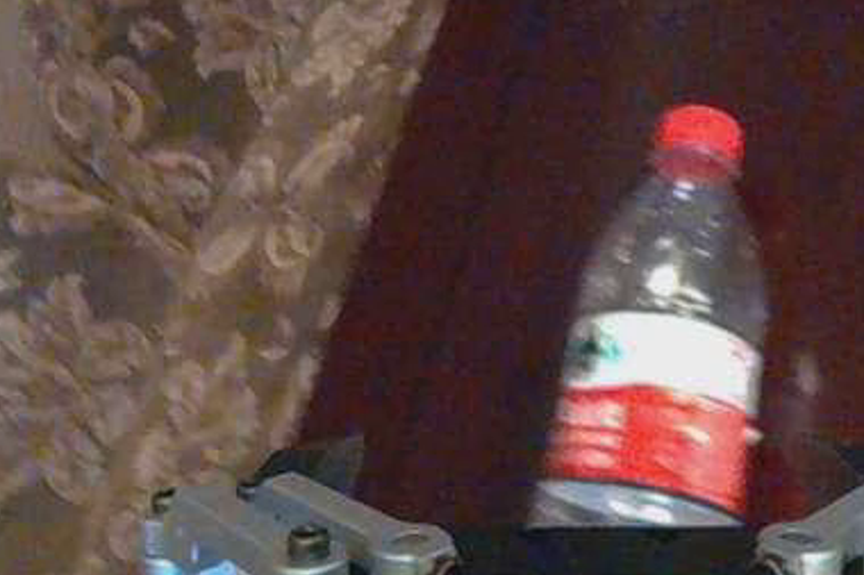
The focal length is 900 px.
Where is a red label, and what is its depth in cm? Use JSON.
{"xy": [660, 437], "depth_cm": 27.6}
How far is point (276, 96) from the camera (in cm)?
137.6
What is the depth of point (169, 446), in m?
1.129
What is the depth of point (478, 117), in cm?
48.3
